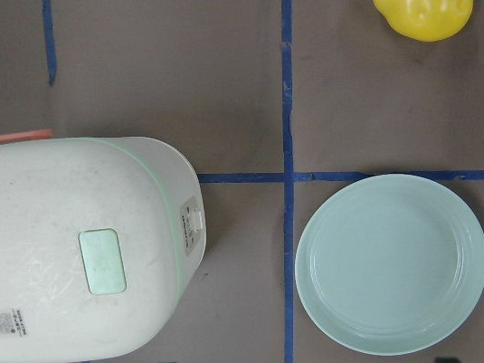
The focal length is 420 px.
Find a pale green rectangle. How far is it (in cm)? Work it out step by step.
Location: (102, 262)
Edges: (96, 230), (109, 293)
Span in pixels = sqrt((109 - 96)**2 + (293 - 230)**2) = 64 px
Real span ~ 4.5 cm
Distance from the camera = focal length * real span / span in pixels = 420 * 4.5 / 64 = 29.5 cm
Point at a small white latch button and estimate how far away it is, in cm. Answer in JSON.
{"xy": [194, 222], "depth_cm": 37.8}
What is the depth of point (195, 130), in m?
0.442
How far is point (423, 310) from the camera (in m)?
0.466
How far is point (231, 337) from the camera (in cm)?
49.2
